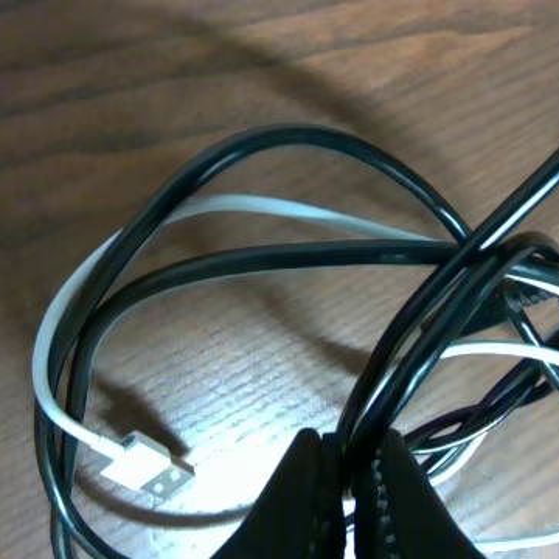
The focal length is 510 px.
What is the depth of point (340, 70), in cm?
17.3
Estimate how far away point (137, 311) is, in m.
0.15
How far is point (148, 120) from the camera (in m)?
0.15
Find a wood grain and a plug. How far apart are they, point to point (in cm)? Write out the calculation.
Wood grain: at (33, 106), depth ≈ 14.4 cm
Plug: at (145, 468), depth ≈ 15.0 cm
Offset across the image ≈ 11.1 cm
Depth offset = 15.0 - 14.4 = 0.6 cm
Distance = √(offset across the image² + depth offset²) = √(11.1² + 0.6²) = 11.1 cm
